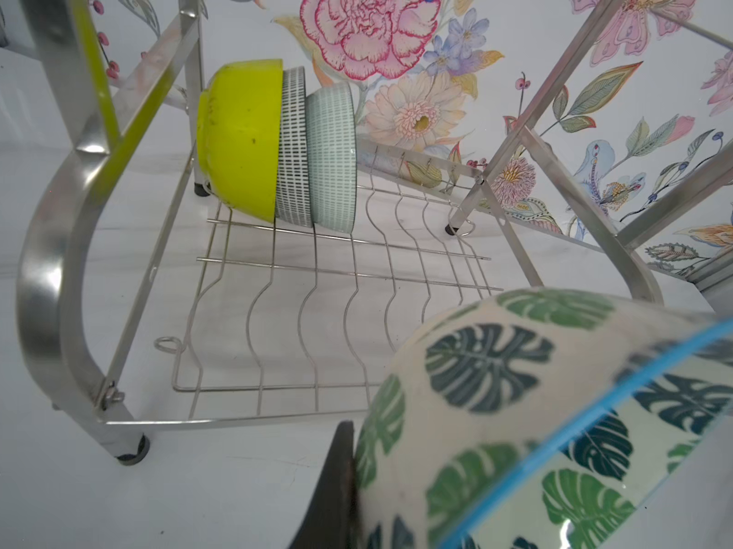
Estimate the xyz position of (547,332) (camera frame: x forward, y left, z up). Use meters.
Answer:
(0.062, -0.036, -0.011)

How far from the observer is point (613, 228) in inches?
9.17

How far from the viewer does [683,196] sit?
0.630ft

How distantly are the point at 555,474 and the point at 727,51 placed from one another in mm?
555

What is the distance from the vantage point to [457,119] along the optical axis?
443 millimetres

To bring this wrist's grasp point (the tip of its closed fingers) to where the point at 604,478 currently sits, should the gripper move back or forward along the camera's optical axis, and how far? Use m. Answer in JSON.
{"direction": "forward", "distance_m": 0.018}

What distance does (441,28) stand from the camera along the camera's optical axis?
36.8 centimetres

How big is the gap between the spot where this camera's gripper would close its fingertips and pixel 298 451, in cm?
14.7

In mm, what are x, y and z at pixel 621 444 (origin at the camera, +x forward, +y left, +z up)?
(109, -89, -55)

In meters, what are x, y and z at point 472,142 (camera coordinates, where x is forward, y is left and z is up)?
(0.468, -0.162, 0.189)

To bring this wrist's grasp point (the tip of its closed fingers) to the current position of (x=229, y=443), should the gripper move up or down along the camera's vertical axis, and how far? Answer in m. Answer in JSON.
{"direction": "down", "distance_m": 0.057}

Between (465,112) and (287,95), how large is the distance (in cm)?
32.6

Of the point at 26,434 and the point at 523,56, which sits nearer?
the point at 26,434

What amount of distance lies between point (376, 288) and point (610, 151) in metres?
0.440

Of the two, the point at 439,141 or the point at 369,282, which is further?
the point at 439,141

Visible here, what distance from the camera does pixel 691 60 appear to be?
0.383 metres

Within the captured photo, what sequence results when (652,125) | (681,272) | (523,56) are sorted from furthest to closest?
(681,272)
(652,125)
(523,56)

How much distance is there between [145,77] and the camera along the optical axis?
152mm

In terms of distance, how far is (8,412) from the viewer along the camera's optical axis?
181 millimetres

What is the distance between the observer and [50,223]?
3.86 inches

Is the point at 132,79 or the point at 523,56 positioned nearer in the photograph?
the point at 132,79

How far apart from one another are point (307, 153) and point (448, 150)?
1.086 feet

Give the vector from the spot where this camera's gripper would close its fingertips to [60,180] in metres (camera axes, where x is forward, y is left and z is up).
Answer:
(0.009, 0.104, 0.079)

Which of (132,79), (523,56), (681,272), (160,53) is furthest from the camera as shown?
(681,272)

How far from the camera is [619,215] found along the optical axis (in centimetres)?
55.8

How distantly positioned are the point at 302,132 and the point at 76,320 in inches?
5.70

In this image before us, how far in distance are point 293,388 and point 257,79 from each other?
0.672 feet
